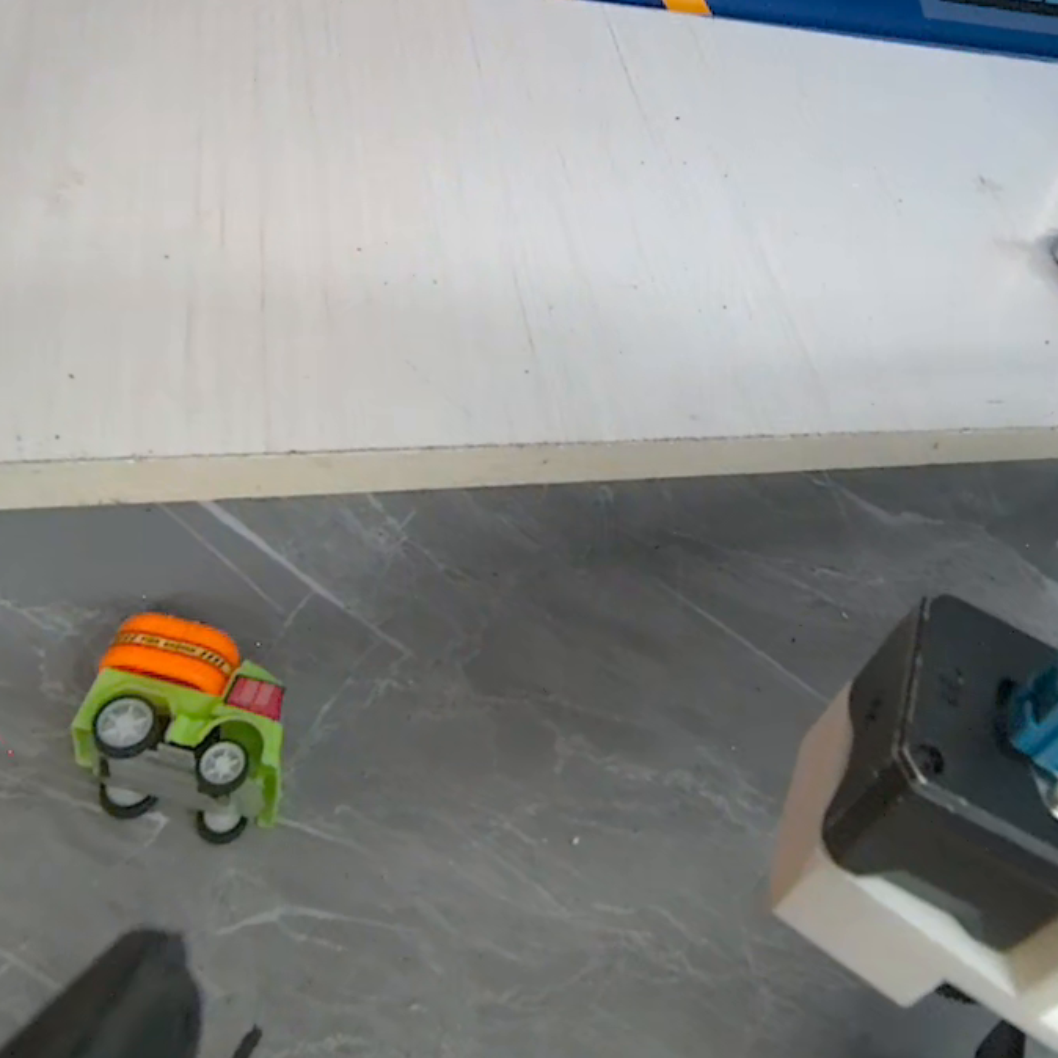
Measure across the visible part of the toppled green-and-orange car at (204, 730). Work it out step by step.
Real span ≈ 4.5 cm
Edge pixels: (84, 696), (283, 754)
Apparent span = √((283 − 84)² + (754 − 696)²) = 207 px
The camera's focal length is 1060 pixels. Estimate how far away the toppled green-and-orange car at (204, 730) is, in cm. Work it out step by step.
Depth = focal length × real span ÷ apparent span = 1060 × 4.5 ÷ 207 = 23.0 cm
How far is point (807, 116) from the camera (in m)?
0.40
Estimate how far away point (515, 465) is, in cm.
26.9
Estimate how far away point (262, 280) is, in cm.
27.3
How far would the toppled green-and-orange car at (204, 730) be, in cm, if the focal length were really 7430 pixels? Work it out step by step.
Depth = focal length × real span ÷ apparent span = 7430 × 4.5 ÷ 207 = 161.5 cm
